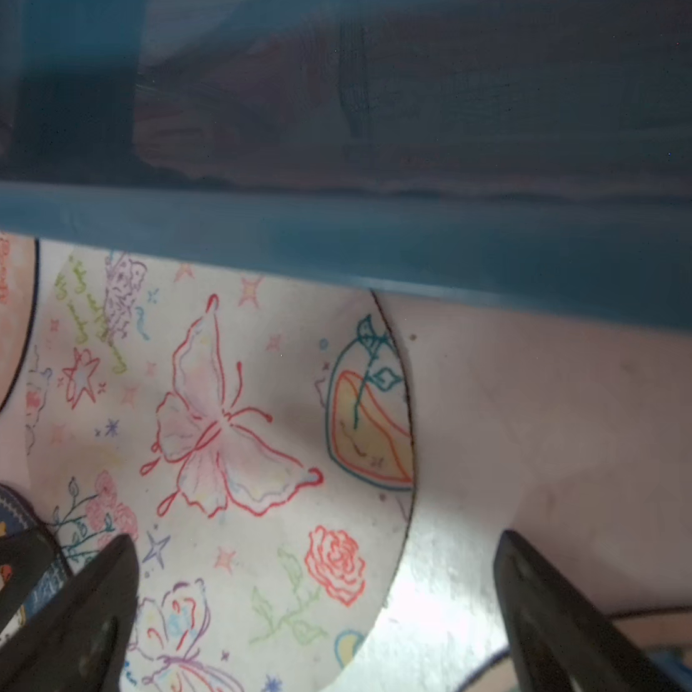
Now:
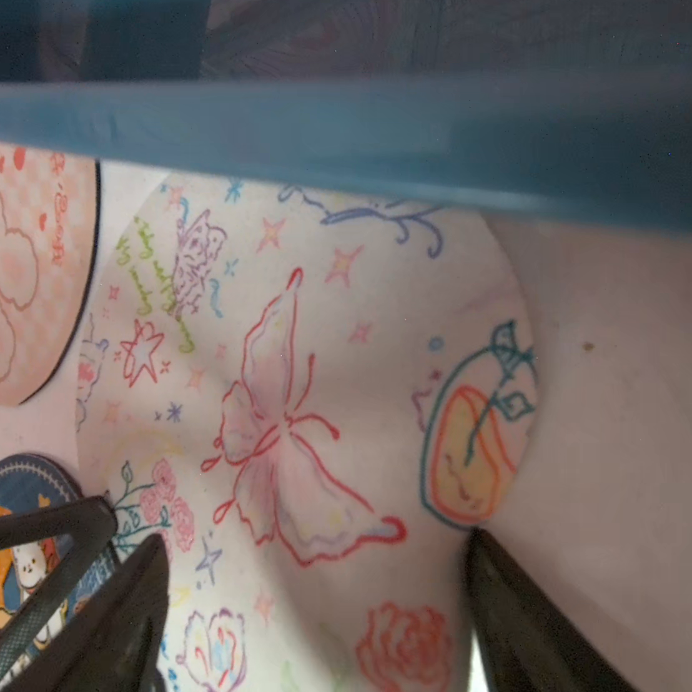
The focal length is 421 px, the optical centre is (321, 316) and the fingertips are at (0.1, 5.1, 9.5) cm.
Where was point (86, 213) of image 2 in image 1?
[26, 255]
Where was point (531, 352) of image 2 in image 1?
[386, 335]
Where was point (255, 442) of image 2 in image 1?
[195, 439]
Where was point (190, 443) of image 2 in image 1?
[128, 453]
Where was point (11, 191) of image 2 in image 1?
out of view
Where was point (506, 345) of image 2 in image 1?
[367, 334]
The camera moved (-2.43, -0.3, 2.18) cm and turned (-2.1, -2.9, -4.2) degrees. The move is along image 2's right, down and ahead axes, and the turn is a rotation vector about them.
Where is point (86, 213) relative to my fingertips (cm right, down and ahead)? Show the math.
Same point in image 1: (26, 255)
Lens distortion: small
With the camera's turn undone = (26, 255) rotated by (2.1, 2.9, 4.2) degrees = (60, 221)
Parallax in x = 60 − 86 = -26 px
Pixels from centre = 60 − 321 = -261 px
Depth = (focal length × move right − pixels from centre × move ahead) ÷ parallax = (421 × (-2.43) − (-261) × 2.18) ÷ (-26) = (-1023.03 − (-568.98)) ÷ (-26) = -454.05 ÷ (-26) = 17.5 cm
Right of the camera ≈ -9.8 cm
Down from the camera ≈ -3.9 cm
Offset = (right, down, depth) − fingertips = (-9.8, -3.9, 17.5) − (0.1, 5.1, 9.5) = (-9.9, -9.0, 8.0) cm
Between the fingers? no
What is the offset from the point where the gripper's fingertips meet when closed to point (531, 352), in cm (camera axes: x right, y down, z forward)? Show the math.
Same point in image 1: (386, 335)
Lens distortion: small
With the camera's turn undone = (386, 335) rotated by (2.1, 2.9, 4.2) degrees = (407, 325)
Parallax in x = 407 − 531 = -124 px
Pixels from centre = 407 − 321 = 86 px
Depth = (focal length × move right − pixels from centre × move ahead) ÷ parallax = (421 × (-2.43) − 86 × 2.18) ÷ (-124) = (-1023.03 − 187.48) ÷ (-124) = -1210.51 ÷ (-124) = 9.8 cm
Right of the camera = (x − centre x) × depth ÷ focal length = (531 − 321) × 9.8 ÷ 421 = 4.9 cm
Down from the camera = (y − centre y) × depth ÷ focal length = (352 − 316) × 9.8 ÷ 421 = 0.8 cm
Offset = (right, down, depth) − fingertips = (4.9, 0.8, 9.8) − (0.1, 5.1, 9.5) = (4.8, -4.3, 0.3) cm
Between the fingers? no
